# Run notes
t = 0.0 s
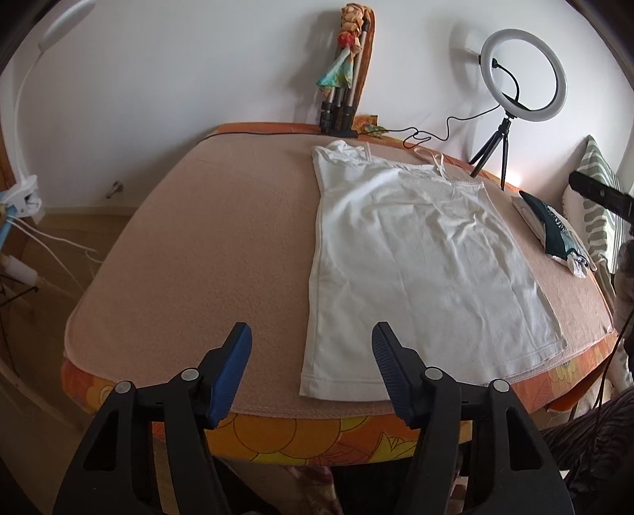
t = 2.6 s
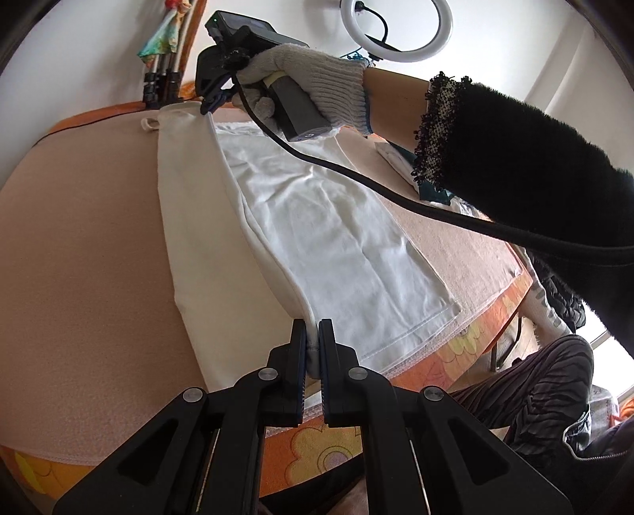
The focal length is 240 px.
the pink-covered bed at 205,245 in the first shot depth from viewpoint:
0.24 m
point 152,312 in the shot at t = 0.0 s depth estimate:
0.18 m
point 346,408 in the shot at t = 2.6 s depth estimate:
0.07 m
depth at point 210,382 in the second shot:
0.13 m
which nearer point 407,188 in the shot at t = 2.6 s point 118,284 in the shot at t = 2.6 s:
point 118,284 in the shot at t = 2.6 s
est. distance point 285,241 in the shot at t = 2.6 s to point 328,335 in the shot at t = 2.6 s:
0.13 m
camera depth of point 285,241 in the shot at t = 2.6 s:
0.22 m
